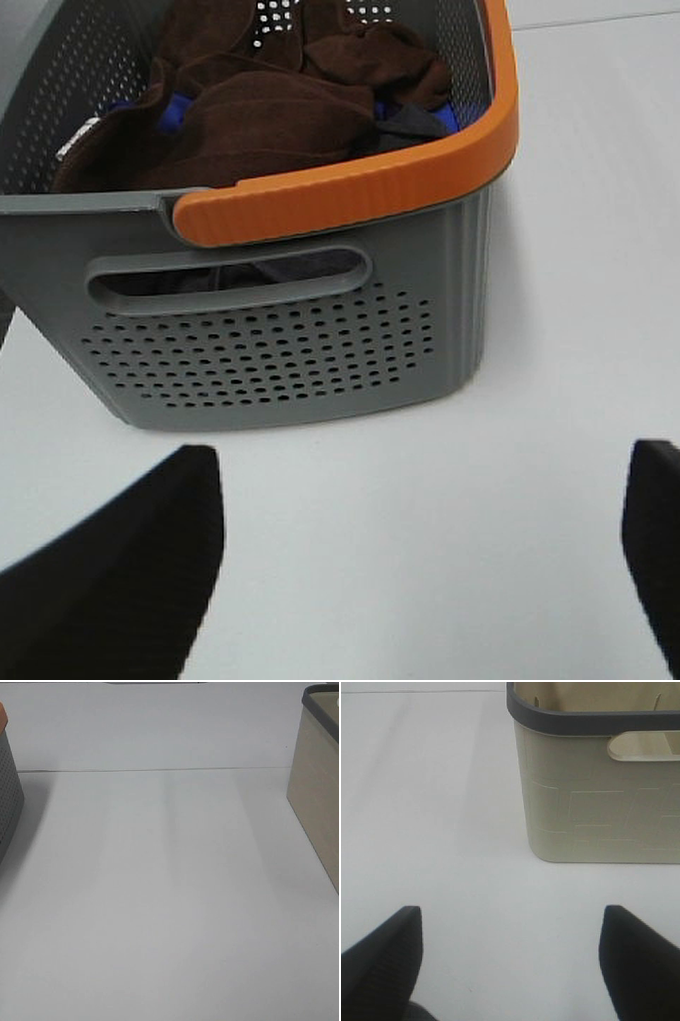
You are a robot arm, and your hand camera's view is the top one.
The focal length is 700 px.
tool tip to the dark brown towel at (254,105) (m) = 0.342
